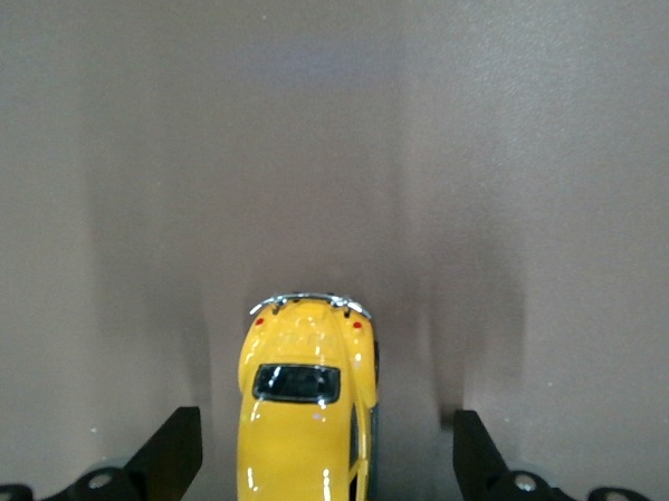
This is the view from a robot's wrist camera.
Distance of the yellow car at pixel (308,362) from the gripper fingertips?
1.8in.
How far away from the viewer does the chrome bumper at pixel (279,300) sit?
5.9in.
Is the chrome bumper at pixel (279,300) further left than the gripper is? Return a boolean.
True
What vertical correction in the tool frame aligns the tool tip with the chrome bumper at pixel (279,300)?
Up: 1.9in.
